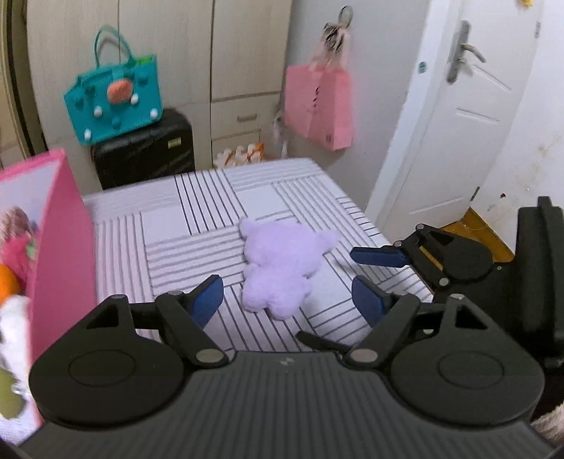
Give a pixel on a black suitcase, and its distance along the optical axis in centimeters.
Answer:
(145, 148), 73.6 centimeters

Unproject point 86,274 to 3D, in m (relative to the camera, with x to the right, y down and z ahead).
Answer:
(-0.189, 0.054, 0.194)

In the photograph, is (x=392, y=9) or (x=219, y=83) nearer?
(x=392, y=9)

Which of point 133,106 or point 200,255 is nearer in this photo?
point 200,255

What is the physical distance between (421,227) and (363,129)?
670mm

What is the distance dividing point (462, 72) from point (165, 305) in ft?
3.184

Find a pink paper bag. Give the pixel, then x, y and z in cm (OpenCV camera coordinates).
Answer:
[321,106], at (12.5, -38.3, 84.4)

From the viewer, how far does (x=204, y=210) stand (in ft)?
1.038

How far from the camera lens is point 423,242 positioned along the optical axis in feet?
0.668

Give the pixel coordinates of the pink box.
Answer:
(60, 254)

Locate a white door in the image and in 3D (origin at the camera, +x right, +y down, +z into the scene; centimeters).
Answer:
[462,117], at (66.4, -37.7, 76.9)

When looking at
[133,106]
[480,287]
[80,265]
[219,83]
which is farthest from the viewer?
[219,83]

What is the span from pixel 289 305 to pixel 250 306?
3.3 cm

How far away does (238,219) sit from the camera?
1.033 feet

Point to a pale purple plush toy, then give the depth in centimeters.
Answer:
(282, 268), 22.4 centimeters

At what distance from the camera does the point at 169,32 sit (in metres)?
0.700

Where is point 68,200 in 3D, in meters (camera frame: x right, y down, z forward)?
(-0.206, -0.017, 0.188)

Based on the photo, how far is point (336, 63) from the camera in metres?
0.777

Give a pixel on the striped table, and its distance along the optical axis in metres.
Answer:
(197,212), 0.313 metres

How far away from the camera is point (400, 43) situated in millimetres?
562

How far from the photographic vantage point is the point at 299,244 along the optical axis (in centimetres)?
23.2

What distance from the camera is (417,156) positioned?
32.10 inches

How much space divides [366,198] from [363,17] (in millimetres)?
628
